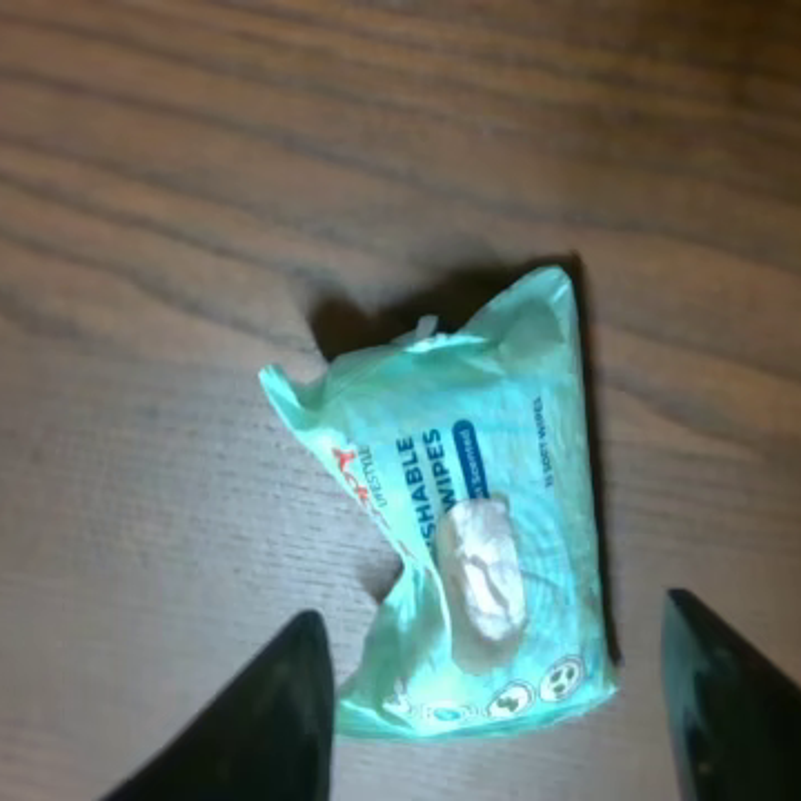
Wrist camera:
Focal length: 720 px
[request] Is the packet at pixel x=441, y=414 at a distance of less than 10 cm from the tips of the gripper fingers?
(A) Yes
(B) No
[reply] A
